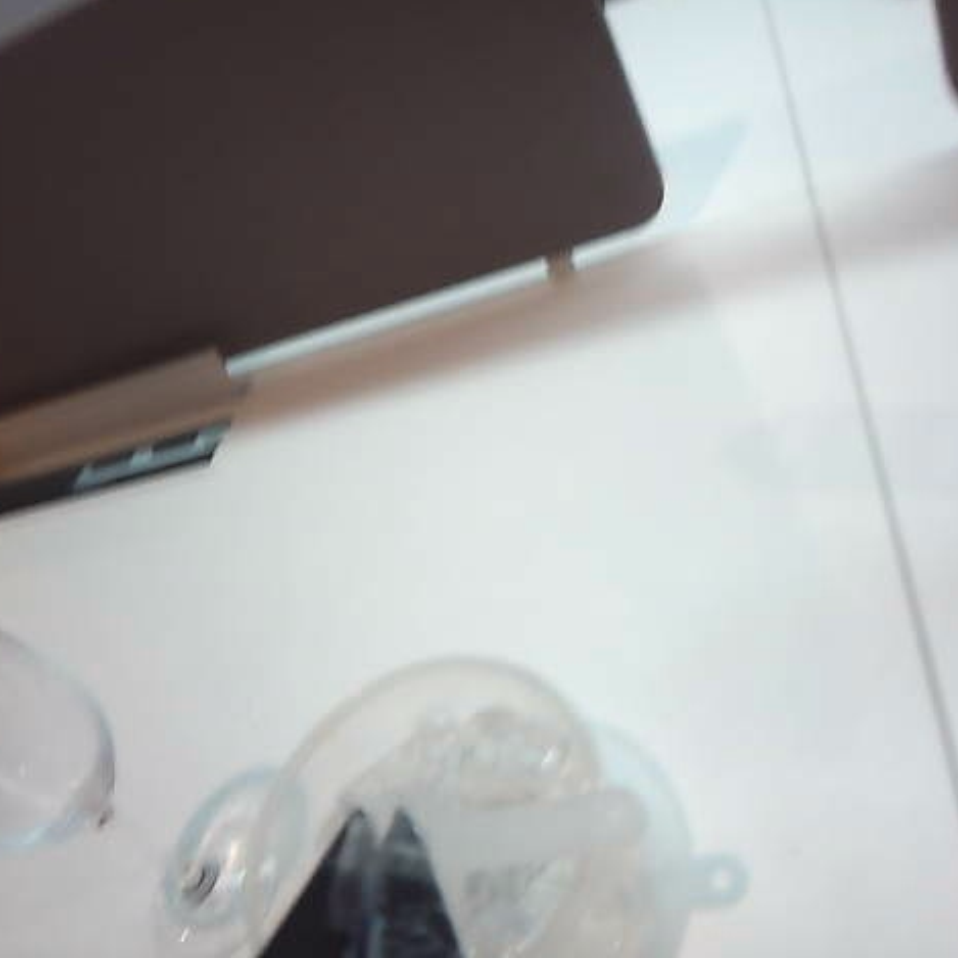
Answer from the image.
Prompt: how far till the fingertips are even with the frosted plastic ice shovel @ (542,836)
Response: Still 16.4 cm.

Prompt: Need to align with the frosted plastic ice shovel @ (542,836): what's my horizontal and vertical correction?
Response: That's 3.2 cm right and 22.0 cm down.

